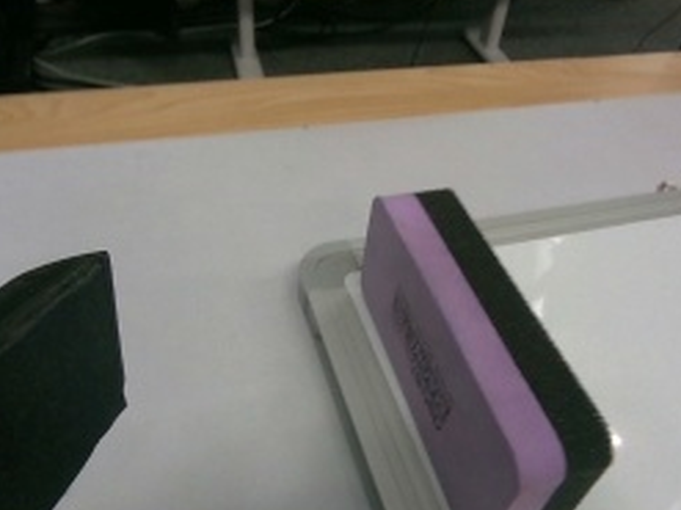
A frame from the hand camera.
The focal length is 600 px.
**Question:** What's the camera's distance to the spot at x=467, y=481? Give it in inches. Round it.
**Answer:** About 6 inches.

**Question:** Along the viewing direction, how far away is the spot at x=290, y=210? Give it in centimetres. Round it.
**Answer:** About 28 centimetres.

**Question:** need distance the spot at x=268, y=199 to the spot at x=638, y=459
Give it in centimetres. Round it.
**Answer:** About 19 centimetres.

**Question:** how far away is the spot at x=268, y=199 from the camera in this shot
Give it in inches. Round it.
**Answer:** About 11 inches.

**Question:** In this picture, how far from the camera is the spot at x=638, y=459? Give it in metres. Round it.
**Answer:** About 0.19 metres.

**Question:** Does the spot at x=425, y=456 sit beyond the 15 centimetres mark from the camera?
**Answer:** Yes.

